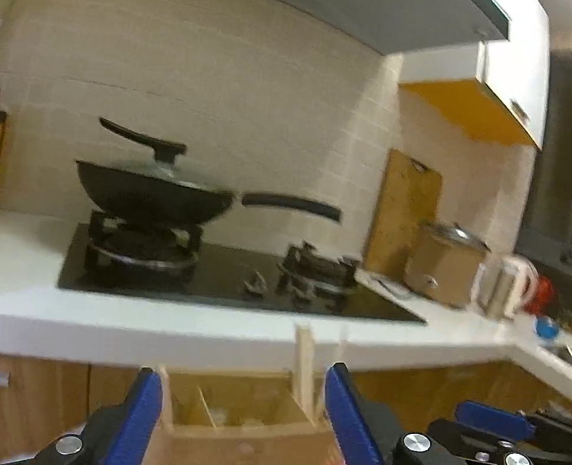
Q: For this image, determine the depth of the spot at pixel 125,309.
A: 404 mm
Q: i need the depth for the spot at pixel 376,14
A: 905 mm
Q: What's the camera's distance to the spot at pixel 455,109?
A: 1234 mm
Q: Distance from camera to the spot at pixel 421,165: does it exceed 830 mm?
A: yes
Q: is the spot at pixel 101,41 further away than 320 mm from cam
A: yes
